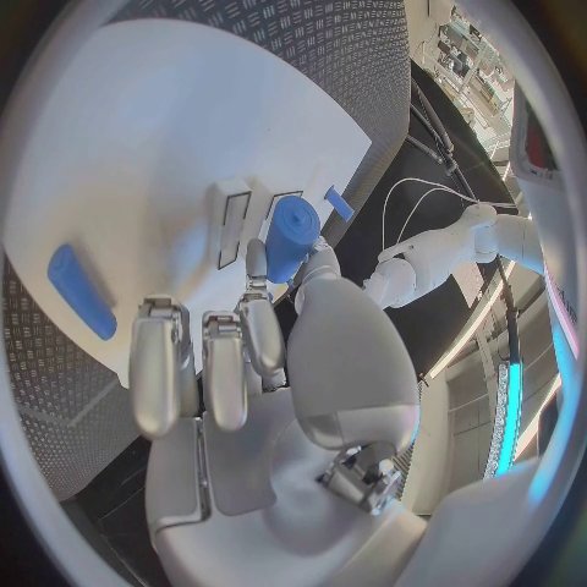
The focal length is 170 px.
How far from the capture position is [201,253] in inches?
4.58

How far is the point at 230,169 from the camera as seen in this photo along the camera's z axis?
8.7cm

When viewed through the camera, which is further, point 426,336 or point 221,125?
point 426,336

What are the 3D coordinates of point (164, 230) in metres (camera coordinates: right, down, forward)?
(-0.070, -0.029, 0.077)

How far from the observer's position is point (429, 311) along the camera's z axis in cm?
85.6

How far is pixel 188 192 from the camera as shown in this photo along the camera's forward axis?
76mm

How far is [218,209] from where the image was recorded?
9.3 centimetres

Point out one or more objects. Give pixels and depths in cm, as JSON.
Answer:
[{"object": "slotted recesses", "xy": [234, 223], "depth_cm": 10.5}]

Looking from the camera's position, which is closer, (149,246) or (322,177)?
(149,246)

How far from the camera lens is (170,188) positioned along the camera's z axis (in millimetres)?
65

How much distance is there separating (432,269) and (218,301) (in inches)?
16.74

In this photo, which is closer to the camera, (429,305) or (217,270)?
(217,270)

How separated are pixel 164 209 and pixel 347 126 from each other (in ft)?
0.64

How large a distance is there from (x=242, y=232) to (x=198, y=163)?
0.185ft

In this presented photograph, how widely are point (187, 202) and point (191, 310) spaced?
0.10 m

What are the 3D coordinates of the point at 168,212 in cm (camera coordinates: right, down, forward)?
(-6.5, -3.5, 7.2)

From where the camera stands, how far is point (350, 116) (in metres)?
0.14

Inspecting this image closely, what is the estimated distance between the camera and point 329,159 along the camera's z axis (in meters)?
0.17
